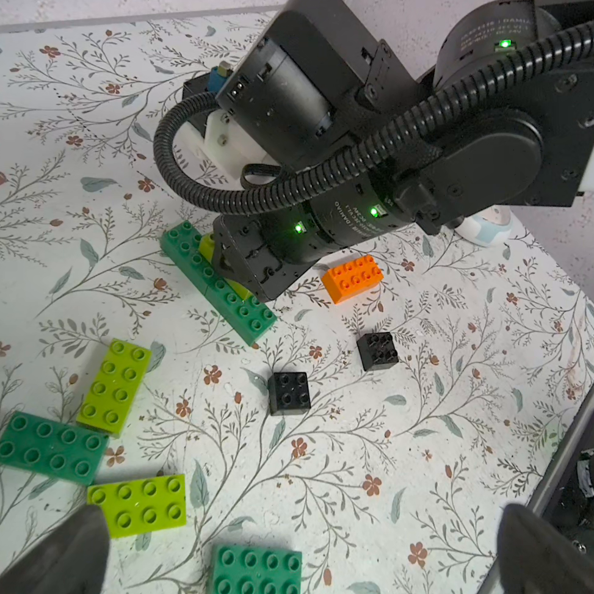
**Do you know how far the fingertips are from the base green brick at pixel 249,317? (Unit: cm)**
29.4 cm.

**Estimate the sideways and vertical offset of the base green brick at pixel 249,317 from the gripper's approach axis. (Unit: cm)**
Left by 5.5 cm; down by 10.5 cm.

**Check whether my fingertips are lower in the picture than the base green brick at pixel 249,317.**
Yes.

